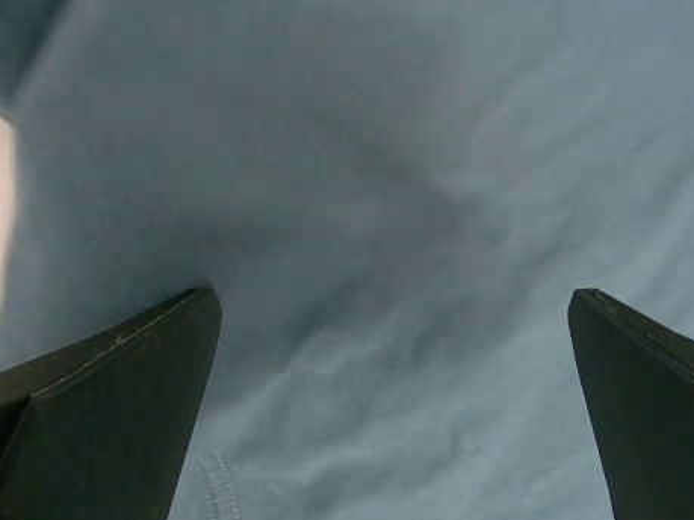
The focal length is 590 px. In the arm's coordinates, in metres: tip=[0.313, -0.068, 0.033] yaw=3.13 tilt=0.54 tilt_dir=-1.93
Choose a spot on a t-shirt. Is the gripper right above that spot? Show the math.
T-shirt: at (427, 167)
Where the gripper would land: (375, 255)
Error right in the image: about 0.016 m
Error up in the image: about 0.025 m
Image right, in the arm's axes = (cos(yaw), sin(yaw)) = (cos(3.13), sin(3.13)) = (-1.000, 0.012)
Image up, in the arm's axes = (-sin(yaw), cos(yaw)) = (-0.012, -1.000)
Move = error right * image right + error up * image up = 0.016 * (-1.000, 0.012) + 0.025 * (-0.012, -1.000) = (-0.016, -0.025) m
Goal = tip + move = (0.313, -0.068) + (-0.016, -0.025) = (0.297, -0.093) m
Distance to move = sqrt((-0.016)^2 + (-0.025)^2) = 0.030 m
Lined up (within 0.02 m)? 0.030 >= 0.02, so no
